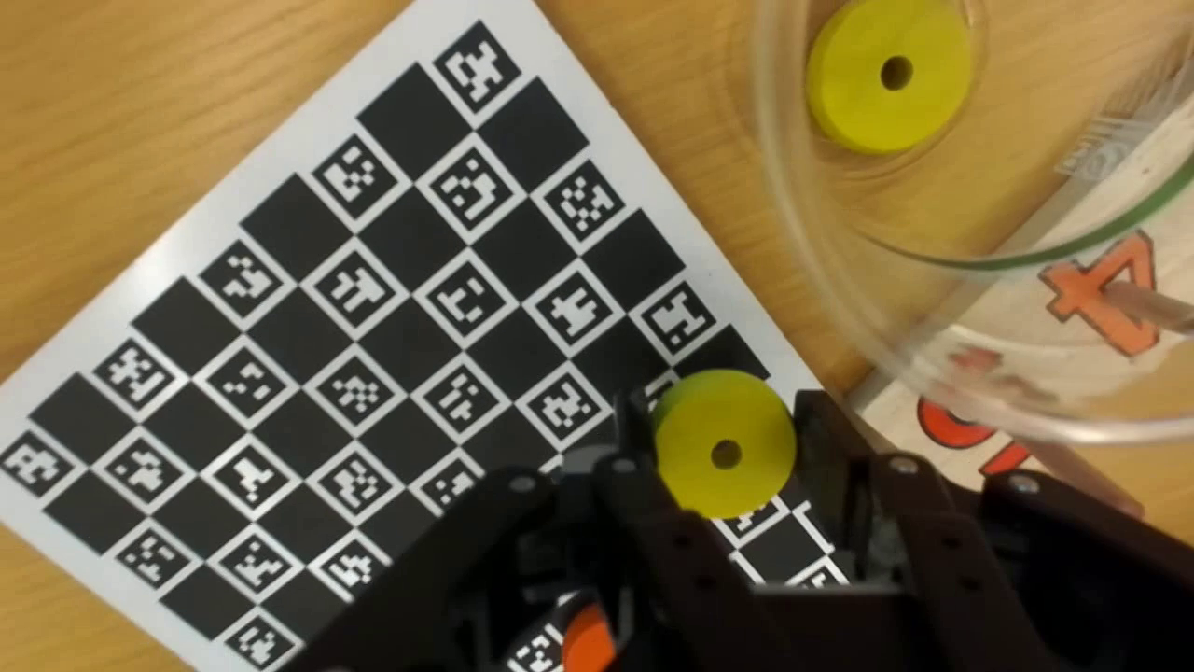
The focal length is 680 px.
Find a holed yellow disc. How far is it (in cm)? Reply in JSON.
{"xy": [723, 421], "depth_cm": 16.0}
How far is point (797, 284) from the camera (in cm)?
18.9
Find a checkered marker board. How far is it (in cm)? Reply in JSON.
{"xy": [445, 269], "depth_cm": 17.5}
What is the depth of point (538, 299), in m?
0.179
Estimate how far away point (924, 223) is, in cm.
18.3
